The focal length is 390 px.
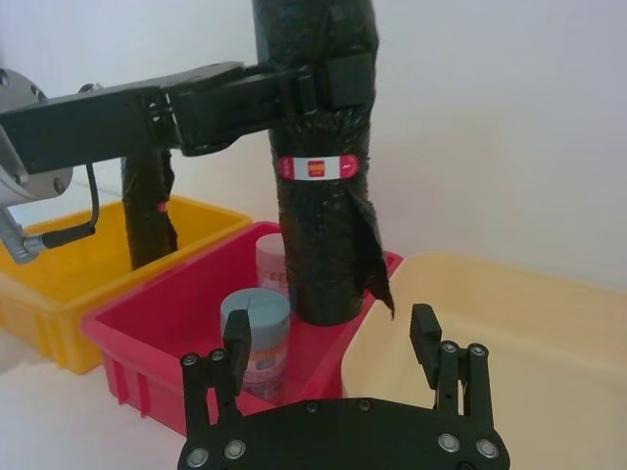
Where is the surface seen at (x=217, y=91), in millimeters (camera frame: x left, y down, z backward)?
(33, -52, -138)

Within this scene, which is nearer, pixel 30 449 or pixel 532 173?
pixel 30 449

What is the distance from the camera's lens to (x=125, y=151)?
0.159 meters

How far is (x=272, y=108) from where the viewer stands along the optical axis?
14.5 cm

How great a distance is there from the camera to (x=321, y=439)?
0.104 m

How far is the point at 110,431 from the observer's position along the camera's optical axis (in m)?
0.272

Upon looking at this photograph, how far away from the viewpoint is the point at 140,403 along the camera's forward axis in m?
0.270

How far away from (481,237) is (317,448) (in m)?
0.410

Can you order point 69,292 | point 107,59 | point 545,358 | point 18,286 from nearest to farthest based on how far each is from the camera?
point 18,286, point 545,358, point 69,292, point 107,59

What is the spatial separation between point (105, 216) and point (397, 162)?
367mm

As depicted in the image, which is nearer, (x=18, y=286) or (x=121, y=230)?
(x=18, y=286)

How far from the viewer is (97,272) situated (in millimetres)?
463

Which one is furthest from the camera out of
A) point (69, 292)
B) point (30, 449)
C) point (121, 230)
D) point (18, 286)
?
point (121, 230)

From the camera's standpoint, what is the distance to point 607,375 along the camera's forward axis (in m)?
0.353

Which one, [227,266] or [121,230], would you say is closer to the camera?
[227,266]

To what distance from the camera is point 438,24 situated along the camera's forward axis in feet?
1.266

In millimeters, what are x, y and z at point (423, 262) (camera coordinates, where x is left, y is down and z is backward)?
(-117, 28, -398)

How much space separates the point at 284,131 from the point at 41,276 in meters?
0.401

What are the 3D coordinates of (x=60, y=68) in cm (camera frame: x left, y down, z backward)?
(44.4, -29.7, -67.8)

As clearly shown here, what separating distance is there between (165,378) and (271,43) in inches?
7.60

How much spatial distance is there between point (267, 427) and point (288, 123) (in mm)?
107

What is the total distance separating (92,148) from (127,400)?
0.214 m

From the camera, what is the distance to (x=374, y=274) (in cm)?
20.5
